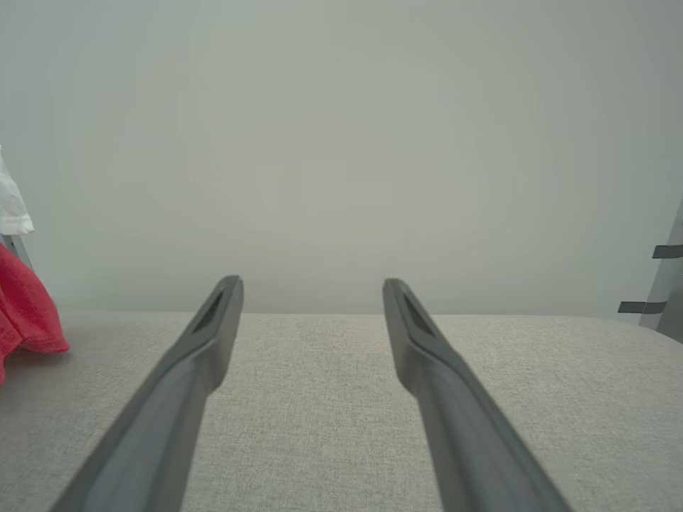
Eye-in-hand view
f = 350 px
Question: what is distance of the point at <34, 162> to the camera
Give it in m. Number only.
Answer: 0.588

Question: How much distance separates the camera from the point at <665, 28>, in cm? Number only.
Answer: 42.6

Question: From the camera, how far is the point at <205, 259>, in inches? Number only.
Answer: 24.8

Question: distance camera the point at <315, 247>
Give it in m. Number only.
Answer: 0.592

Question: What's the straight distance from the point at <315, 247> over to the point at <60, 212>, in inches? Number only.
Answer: 20.5

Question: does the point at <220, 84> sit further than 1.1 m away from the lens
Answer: No

